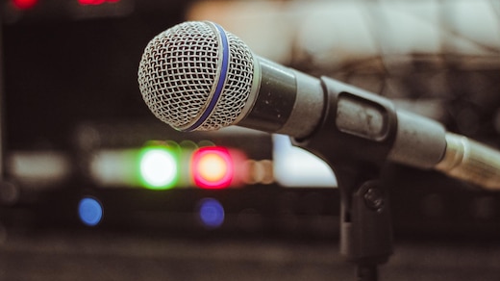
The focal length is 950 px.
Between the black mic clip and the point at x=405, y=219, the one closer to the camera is the black mic clip.
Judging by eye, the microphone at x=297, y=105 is 446 mm from the camera.
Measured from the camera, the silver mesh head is 413 mm away.
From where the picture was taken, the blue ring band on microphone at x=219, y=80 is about 415 mm away.
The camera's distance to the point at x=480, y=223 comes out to 696 mm.
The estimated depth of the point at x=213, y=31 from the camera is 422 mm.
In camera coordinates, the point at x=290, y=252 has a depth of 723 mm.
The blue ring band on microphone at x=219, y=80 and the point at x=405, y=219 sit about 335 mm from each other.
